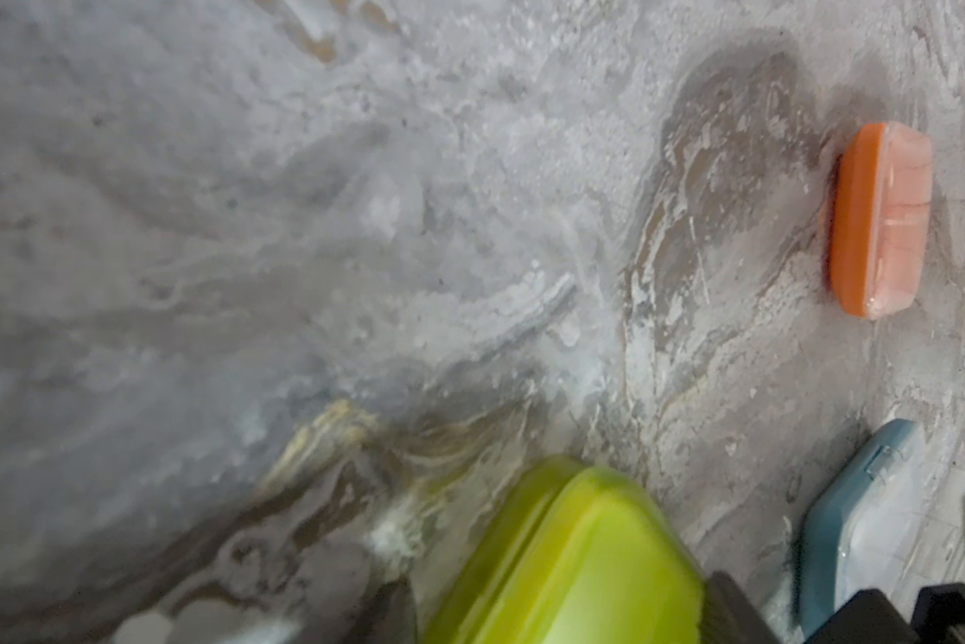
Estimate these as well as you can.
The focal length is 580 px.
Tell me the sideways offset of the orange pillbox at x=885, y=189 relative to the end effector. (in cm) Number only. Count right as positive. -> +11.9
